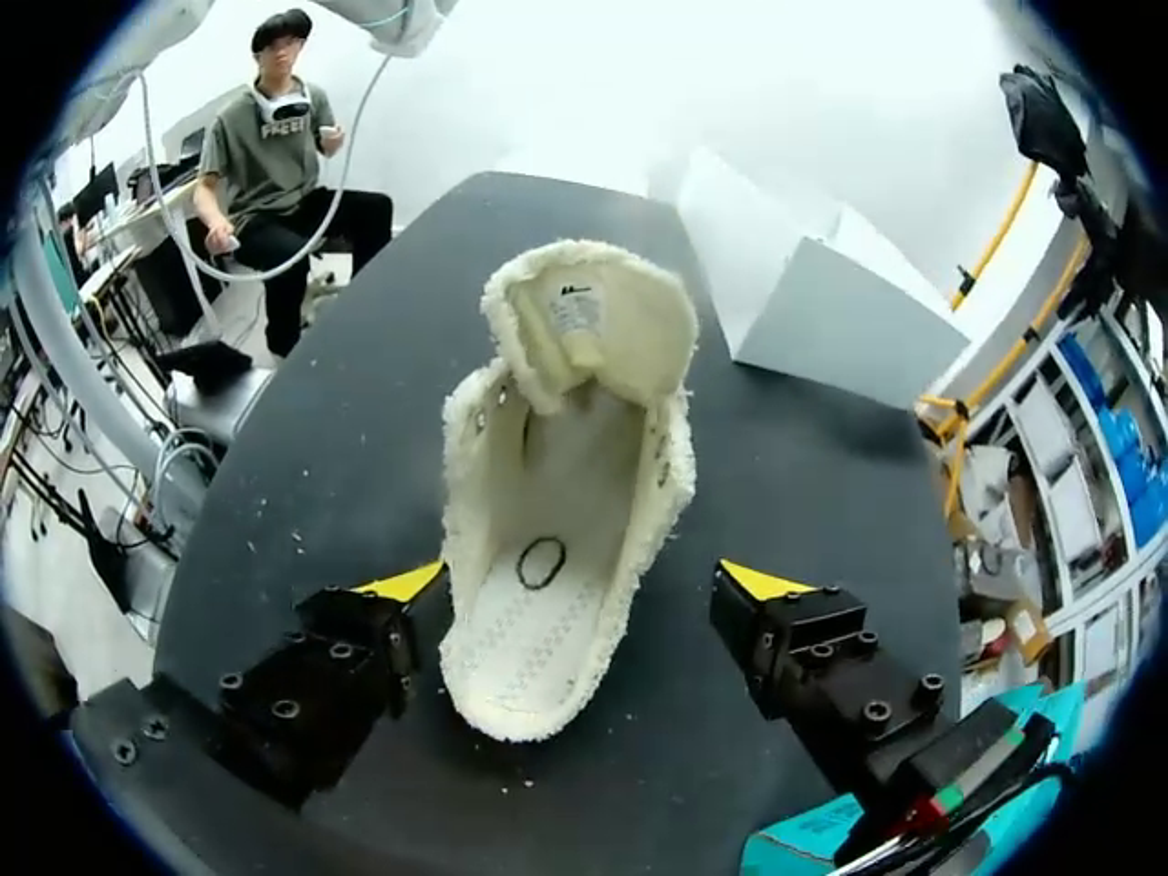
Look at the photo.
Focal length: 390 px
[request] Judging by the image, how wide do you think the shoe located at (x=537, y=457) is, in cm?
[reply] Approximately 8.8 centimetres.
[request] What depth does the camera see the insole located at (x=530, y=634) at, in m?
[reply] Approximately 0.165 metres.
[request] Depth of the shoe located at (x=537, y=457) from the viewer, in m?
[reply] Approximately 0.211 metres.
